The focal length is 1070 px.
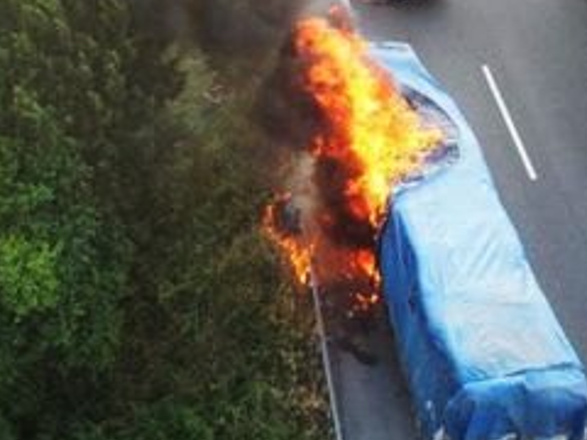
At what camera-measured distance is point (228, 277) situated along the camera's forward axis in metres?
20.3

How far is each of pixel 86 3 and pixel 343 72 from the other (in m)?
5.20

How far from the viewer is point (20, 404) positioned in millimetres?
17892

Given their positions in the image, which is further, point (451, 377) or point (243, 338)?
point (243, 338)

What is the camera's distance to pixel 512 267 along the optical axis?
17.3 m

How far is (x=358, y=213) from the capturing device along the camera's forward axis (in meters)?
20.7

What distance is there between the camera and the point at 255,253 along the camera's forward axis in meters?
20.8

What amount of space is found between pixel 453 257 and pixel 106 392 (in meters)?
6.38

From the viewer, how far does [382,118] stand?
20495 mm

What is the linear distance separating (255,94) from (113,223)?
183 inches

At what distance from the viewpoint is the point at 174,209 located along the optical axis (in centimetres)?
1984

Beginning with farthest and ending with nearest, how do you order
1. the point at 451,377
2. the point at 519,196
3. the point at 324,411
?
the point at 519,196 → the point at 324,411 → the point at 451,377

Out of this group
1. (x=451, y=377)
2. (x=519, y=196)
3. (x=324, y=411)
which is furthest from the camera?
(x=519, y=196)

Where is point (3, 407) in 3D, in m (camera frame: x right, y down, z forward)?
(-4.64, 2.98, 17.95)

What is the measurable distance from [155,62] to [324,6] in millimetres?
10218

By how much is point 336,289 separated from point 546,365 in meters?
6.04

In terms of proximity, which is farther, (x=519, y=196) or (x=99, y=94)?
(x=519, y=196)

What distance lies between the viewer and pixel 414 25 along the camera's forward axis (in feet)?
92.5

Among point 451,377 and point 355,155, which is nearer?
point 451,377

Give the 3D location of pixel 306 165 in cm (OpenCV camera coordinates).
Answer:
(30, -120, 2319)

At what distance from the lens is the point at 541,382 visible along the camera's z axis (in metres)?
15.4

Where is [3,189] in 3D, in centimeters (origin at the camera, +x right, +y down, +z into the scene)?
(-447, -50, 1700)

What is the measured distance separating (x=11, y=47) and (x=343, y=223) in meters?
7.24
